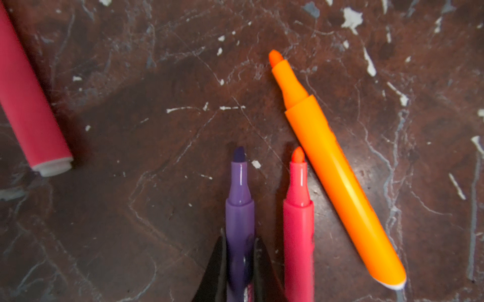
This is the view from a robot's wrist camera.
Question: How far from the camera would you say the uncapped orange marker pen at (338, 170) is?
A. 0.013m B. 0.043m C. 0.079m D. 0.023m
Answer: C.

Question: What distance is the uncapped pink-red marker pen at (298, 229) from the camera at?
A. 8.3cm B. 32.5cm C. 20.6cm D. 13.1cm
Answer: A.

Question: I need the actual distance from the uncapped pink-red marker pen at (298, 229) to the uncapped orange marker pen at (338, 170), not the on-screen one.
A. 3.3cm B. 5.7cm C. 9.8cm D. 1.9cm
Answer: A.

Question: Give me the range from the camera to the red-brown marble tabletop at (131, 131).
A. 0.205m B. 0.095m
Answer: B.

